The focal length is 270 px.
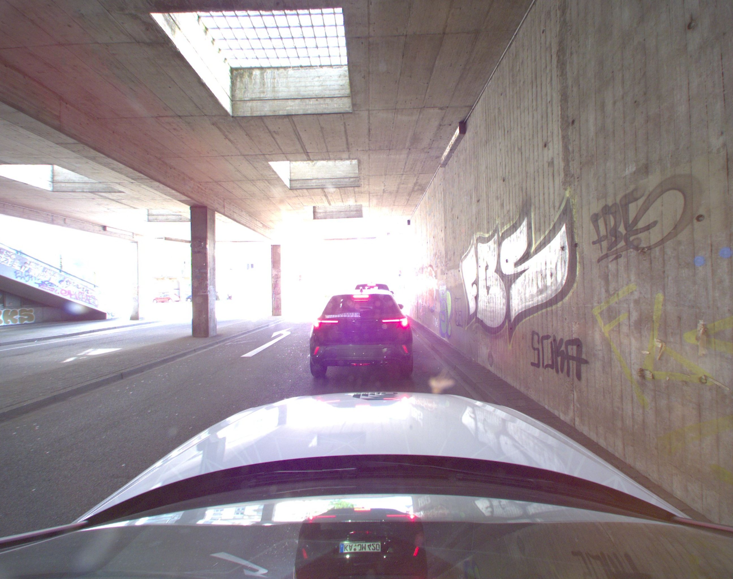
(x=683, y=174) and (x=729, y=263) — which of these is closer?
(x=729, y=263)

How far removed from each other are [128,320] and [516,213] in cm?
1977

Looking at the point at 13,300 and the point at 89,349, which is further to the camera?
the point at 13,300

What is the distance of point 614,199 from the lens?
229 centimetres

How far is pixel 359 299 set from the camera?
192 inches

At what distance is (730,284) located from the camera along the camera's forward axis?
1569mm

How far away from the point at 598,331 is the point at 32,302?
72.3ft

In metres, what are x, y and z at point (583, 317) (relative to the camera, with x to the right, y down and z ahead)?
(2.04, 0.28, 2.64)

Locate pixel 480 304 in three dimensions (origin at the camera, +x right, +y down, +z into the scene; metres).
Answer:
(2.04, 0.30, 5.12)

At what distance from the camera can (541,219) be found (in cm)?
326

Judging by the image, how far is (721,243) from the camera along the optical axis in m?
1.60

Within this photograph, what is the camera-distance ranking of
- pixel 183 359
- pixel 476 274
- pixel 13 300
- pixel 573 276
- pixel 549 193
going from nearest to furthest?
1. pixel 573 276
2. pixel 549 193
3. pixel 476 274
4. pixel 183 359
5. pixel 13 300

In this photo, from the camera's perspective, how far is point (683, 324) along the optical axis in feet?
5.88

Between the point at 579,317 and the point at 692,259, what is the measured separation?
106 cm

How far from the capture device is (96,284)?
16937 mm

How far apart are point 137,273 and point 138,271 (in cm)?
15

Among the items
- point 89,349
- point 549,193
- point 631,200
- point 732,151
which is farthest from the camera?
point 89,349

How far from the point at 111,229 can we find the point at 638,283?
19.7 m

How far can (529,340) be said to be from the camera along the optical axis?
3.57 meters

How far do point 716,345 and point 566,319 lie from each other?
1.24m

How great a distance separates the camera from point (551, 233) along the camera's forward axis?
10.1ft

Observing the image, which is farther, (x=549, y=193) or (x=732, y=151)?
(x=549, y=193)

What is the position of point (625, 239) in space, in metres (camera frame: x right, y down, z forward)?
(2.03, -0.39, 2.19)
